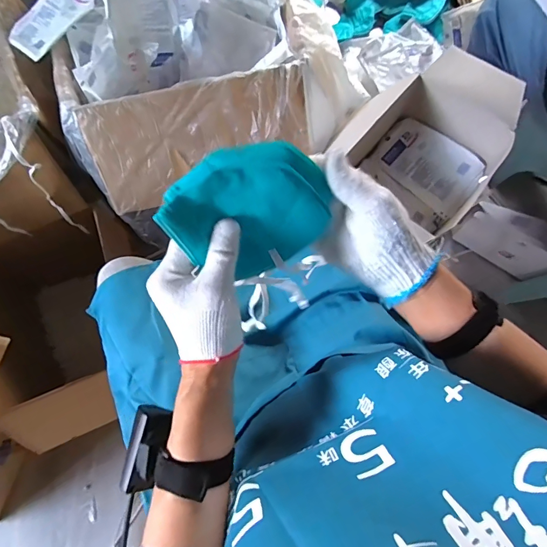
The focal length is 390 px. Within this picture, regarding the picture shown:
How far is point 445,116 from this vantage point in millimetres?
734

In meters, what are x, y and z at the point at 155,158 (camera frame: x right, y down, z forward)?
(-0.216, -0.210, 0.706)

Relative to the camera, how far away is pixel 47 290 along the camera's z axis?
3.289 feet

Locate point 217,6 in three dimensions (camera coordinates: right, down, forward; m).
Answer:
(-0.104, -0.495, 0.716)

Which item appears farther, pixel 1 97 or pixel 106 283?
pixel 1 97

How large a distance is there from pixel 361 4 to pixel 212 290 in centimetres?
145.2

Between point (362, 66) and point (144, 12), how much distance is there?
75.1cm

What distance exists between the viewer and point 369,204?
1.049ft

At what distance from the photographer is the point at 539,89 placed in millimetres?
929

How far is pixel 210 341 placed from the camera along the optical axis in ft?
1.00

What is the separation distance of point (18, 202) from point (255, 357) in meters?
0.55

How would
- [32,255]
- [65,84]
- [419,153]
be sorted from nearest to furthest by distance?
[65,84]
[419,153]
[32,255]

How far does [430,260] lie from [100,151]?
0.59 metres

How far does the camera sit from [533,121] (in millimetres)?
998

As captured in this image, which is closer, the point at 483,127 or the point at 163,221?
the point at 163,221

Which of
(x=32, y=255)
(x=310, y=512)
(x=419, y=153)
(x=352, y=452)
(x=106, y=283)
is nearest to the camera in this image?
(x=310, y=512)

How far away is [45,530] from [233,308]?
3.119ft

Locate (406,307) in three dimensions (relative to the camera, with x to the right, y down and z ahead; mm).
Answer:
(129, 33, 373)

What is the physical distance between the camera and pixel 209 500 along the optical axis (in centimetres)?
30.5

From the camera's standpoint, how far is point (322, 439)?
1.095 ft

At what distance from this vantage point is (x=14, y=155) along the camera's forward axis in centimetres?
65.6

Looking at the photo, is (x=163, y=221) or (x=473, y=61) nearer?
(x=163, y=221)

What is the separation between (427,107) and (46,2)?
2.458ft
